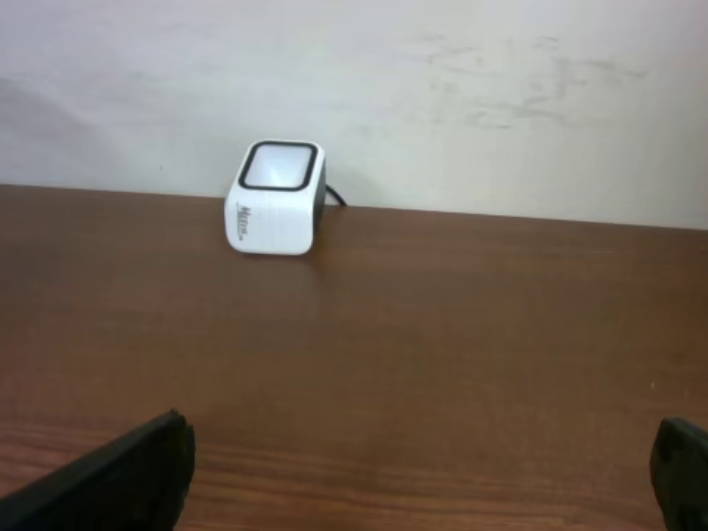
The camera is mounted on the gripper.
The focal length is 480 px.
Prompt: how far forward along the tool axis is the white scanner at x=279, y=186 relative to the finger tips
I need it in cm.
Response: About 41.2cm

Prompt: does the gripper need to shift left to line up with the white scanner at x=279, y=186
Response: Yes

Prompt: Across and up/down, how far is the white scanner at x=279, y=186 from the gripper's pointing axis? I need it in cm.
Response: 14.9cm to the left, 6.2cm down

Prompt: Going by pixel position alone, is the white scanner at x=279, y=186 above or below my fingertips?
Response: Above

